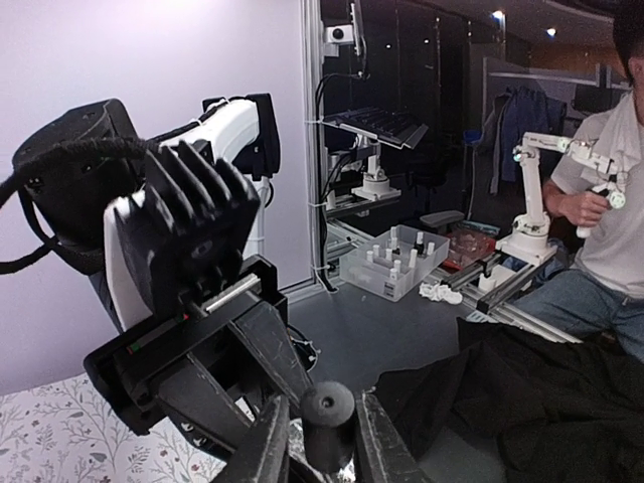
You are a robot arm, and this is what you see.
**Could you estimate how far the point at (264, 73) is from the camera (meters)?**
0.61 m

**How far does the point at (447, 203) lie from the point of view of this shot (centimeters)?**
328 cm

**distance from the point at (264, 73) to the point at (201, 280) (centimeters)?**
61 cm

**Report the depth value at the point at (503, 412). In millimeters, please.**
359 mm

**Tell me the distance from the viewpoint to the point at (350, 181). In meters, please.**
1.41 m

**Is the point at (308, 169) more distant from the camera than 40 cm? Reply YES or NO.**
YES

